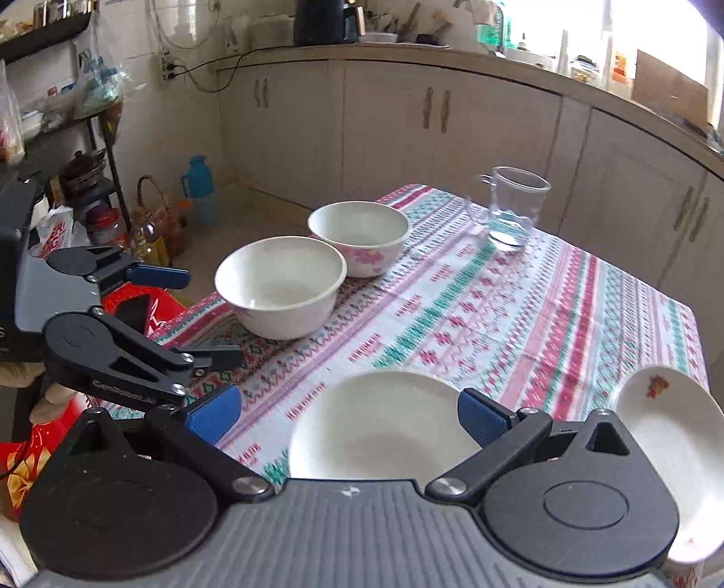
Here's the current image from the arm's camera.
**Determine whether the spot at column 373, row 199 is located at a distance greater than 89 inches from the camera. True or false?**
false

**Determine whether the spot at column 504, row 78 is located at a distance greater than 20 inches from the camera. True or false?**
true

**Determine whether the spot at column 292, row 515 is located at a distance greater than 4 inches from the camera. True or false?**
false

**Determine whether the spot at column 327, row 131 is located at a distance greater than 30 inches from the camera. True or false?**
true

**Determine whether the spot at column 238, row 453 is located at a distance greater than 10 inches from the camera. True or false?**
false

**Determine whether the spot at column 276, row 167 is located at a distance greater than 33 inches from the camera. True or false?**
true

